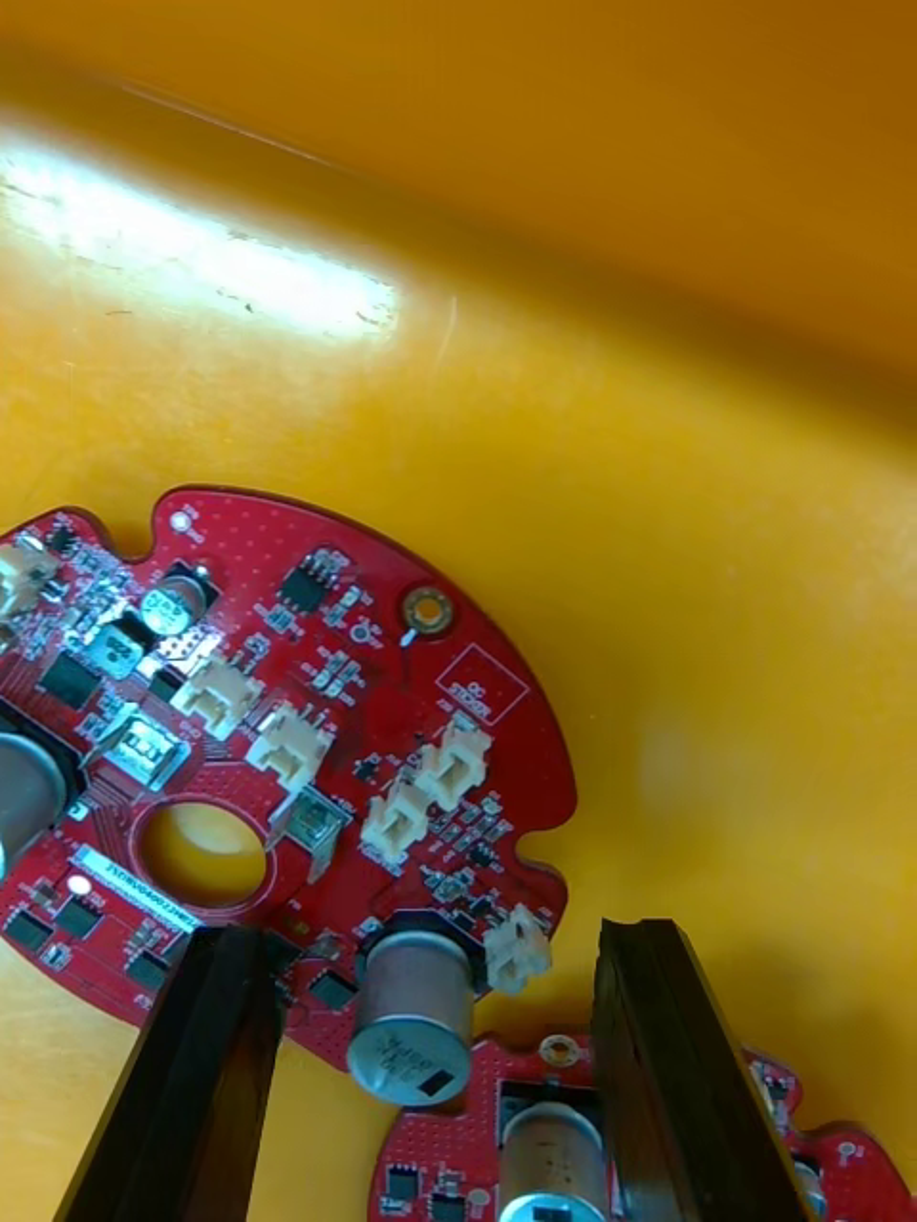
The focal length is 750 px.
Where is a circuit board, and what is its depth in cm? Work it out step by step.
Position in the image: (373, 736)
Opposite edges: (69, 777), (572, 777)
Size in the image = 572 - 69 = 503 px
Real size ≈ 6.9 cm
Depth = focal length · real size / size in the image = 750 · 6.9 / 503 = 10.3 cm
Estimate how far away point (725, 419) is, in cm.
10.2
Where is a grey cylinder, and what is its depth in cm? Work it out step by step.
Position in the image: (411, 1028)
Opposite edges: (356, 1015), (470, 1021)
Size in the image = √((470 - 356)² + (1021 - 1015)²) = 114 px
Real size ≈ 1.6 cm
Depth = focal length · real size / size in the image = 750 · 1.6 / 114 = 10.5 cm
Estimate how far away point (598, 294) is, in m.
0.097
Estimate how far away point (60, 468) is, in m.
0.099
